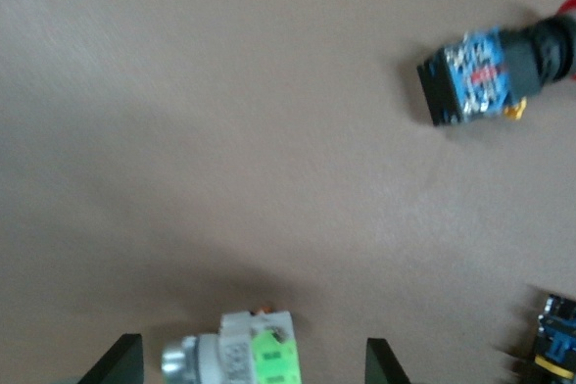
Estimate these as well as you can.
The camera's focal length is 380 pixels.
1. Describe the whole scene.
A plain brownish surface fills most of the slightly blurry view, with a few small electrical-looking parts near its edges. A grey and white part with a silvery end and a bright green label is at the bottom, a blue and black part with a red end is at the top right, and another dark part with blue and yellow on it is cut off at the lower right. Two dark gripper fingertips show along the bottom edge.
2. Left or right: where is the red-capped switch @ (496,61) relative to the jaws? Reply in plain English.
Pretty sure it's right.
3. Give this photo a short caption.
Small electrical parts on a brown surface
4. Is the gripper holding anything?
No, nothing appears to be held
5. the move, not forward, that aims the claw at the point @ (246,369)? Reply in plain English.
Correction is 0.004 m left and 0.005 m down.
